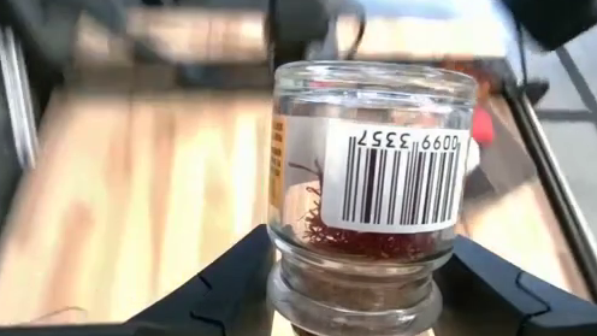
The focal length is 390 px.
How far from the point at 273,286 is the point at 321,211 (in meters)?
0.02

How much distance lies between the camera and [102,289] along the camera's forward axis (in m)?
0.47

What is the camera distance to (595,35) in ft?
7.03

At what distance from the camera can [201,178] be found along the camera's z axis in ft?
1.83

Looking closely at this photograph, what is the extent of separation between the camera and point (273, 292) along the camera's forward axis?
80 millimetres

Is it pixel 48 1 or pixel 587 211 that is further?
pixel 587 211

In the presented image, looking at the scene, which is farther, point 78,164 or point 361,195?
point 78,164

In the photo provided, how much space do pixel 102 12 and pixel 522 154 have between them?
1.897 ft

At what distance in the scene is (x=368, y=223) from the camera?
0.227 ft

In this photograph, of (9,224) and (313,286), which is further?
(9,224)

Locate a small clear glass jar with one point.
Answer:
(370, 193)

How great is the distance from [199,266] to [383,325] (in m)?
0.45

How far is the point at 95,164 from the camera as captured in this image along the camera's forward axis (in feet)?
1.86

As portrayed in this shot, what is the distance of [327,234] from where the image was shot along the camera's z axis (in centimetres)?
7.2

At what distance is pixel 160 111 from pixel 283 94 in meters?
0.59

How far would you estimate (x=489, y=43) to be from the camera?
0.73m

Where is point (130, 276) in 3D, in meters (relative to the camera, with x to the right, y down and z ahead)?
(-0.201, 0.131, 0.478)

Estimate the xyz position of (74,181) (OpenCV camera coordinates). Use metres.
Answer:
(-0.306, 0.018, 0.550)
